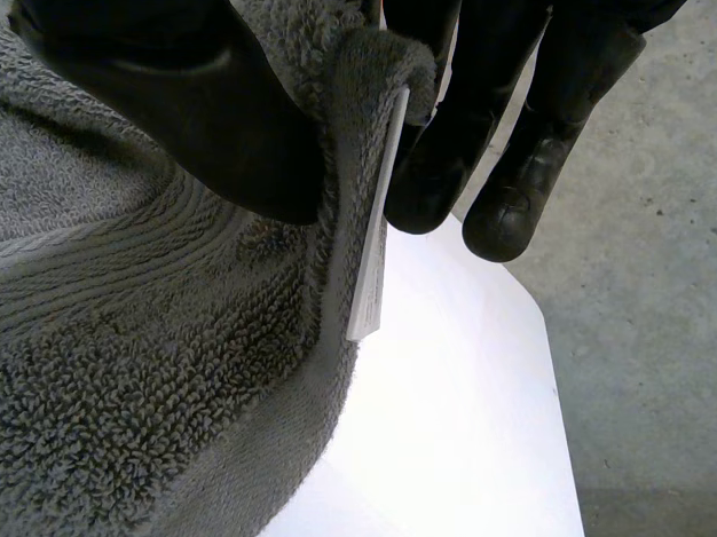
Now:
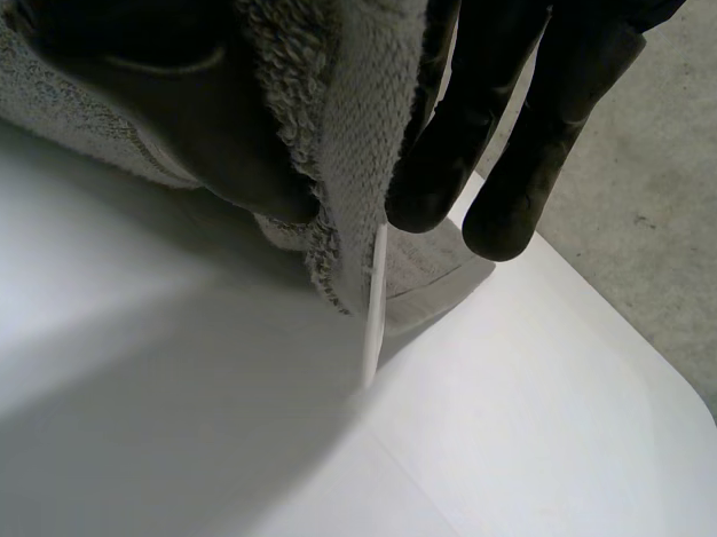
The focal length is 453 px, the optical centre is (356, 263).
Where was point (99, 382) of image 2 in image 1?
out of view
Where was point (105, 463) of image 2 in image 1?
out of view
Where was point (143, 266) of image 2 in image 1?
out of view
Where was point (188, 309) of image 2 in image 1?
out of view
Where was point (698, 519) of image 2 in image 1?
[507, 389]
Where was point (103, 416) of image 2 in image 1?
out of view
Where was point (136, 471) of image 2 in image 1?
out of view
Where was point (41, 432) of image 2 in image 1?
out of view
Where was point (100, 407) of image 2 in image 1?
out of view
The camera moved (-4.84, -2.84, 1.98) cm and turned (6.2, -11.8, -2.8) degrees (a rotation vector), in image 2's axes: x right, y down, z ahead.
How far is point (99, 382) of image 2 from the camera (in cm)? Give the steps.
Same point in image 1: out of view, so can't triangulate
Depth by eye ≈ 14.3 cm
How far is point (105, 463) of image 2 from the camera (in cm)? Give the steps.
Same point in image 1: out of view, so can't triangulate
Depth by eye ≈ 12.9 cm
